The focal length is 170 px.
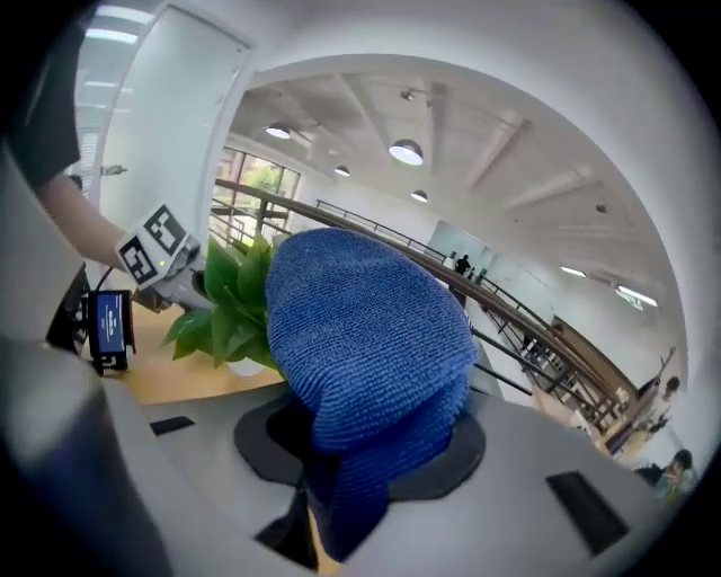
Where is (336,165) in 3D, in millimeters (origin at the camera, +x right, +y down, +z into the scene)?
(-857, -4246, 5011)

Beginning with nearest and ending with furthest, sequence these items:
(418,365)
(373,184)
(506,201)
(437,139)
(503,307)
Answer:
(418,365) < (503,307) < (437,139) < (506,201) < (373,184)

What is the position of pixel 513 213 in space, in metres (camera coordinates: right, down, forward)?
(4.482, -2.260, 3.801)

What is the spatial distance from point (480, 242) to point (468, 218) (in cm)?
91.6

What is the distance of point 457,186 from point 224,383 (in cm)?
604.9

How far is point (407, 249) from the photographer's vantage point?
918 mm

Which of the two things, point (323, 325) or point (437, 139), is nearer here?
point (323, 325)

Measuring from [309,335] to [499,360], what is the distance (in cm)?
404.9

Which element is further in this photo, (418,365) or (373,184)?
(373,184)

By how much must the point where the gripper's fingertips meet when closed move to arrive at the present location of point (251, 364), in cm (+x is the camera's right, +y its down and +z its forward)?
(-18.6, 7.8, 14.9)

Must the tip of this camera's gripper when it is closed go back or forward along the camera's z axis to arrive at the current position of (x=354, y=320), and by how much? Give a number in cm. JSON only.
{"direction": "back", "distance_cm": 3.7}

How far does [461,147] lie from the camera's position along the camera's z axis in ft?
9.360

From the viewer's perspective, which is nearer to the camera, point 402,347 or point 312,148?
point 402,347

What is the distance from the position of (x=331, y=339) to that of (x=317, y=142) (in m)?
5.907

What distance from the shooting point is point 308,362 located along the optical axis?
6.3cm

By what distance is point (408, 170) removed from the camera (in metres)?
4.584

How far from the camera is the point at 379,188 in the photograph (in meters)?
5.187

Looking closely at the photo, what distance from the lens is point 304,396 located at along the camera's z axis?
0.062 metres

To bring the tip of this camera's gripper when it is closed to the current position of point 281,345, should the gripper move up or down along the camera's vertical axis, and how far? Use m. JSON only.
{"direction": "up", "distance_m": 0.028}

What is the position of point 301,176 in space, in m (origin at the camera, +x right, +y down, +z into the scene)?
(-2.190, -4.140, 5.357)

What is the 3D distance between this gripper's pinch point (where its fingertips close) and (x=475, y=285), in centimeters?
100.4

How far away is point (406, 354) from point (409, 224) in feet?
19.680

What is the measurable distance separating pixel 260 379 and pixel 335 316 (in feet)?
1.011

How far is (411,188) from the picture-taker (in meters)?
4.841

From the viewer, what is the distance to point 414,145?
6.169 feet

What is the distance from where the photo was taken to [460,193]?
170.24 inches

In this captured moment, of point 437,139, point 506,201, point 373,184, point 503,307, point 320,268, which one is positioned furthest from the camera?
point 373,184
